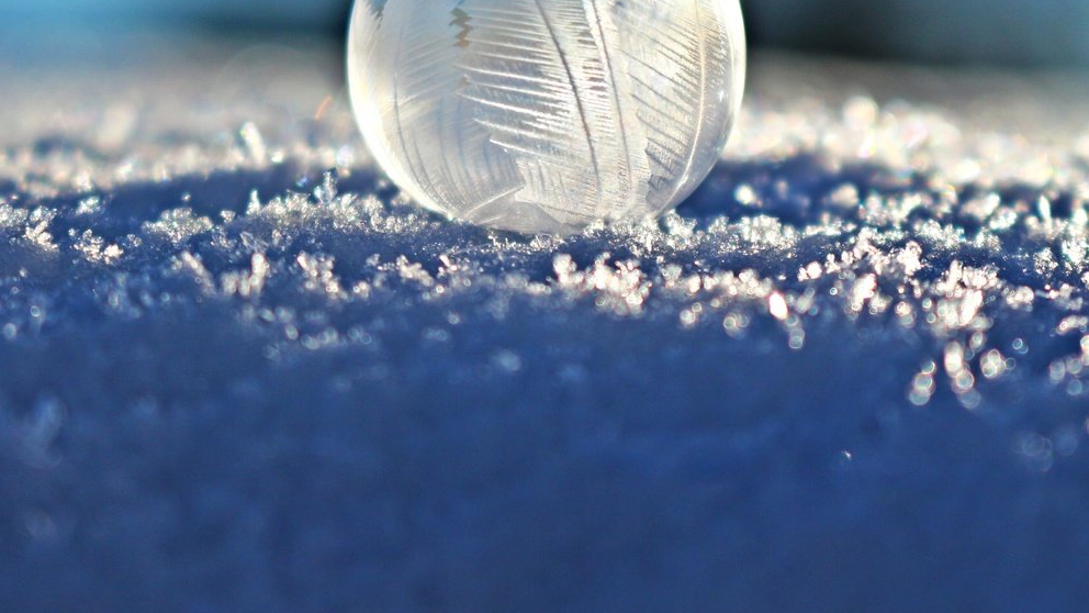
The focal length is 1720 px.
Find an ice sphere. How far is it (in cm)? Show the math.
Location: (547, 49)
Edge pixels: (347, 49), (743, 47)
Size in the image = √((743 - 347)² + (49 - 47)²) = 396 px
Actual size ≈ 4.0 cm
Depth = focal length × actual size / size in the image = 1720 × 4.0 / 396 = 17.4 cm
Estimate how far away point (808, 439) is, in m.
0.133
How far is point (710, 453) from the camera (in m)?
0.131
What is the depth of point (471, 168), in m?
0.174
